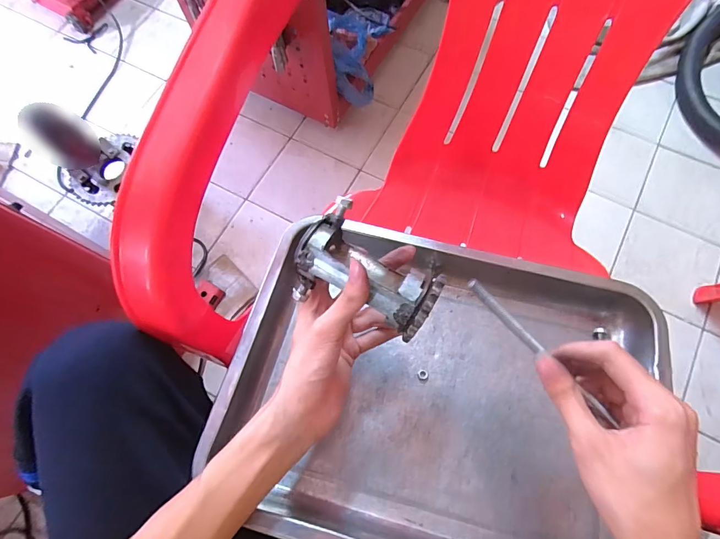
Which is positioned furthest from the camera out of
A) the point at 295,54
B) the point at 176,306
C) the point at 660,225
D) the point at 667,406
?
the point at 660,225

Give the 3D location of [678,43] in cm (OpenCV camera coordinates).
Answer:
(83.9, -59.7, 102.3)

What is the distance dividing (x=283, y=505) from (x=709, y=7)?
1503 millimetres

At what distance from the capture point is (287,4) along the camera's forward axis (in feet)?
1.037

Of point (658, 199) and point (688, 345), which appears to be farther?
point (658, 199)

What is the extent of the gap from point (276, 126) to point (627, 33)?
830 millimetres

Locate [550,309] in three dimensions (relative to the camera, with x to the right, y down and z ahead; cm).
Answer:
(20.8, 4.4, 42.3)

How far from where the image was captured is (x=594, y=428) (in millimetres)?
244

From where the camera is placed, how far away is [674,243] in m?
0.876

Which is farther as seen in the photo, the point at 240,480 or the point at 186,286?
the point at 186,286

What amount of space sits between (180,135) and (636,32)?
373 millimetres

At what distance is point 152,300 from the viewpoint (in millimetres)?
299

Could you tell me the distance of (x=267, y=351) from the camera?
1.284 ft

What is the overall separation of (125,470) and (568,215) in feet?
1.622

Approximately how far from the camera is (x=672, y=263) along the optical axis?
86.4 cm

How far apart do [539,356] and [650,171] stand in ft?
3.047

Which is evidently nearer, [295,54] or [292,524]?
[292,524]

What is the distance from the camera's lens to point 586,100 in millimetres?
370

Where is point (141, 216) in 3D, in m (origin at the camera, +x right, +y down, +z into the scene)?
(-0.154, -0.037, 0.272)

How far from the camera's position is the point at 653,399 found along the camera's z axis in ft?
0.752

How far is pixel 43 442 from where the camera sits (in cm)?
29.5

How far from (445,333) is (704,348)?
2.348 ft

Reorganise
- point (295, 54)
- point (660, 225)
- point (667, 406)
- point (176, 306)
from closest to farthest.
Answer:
point (667, 406)
point (176, 306)
point (295, 54)
point (660, 225)
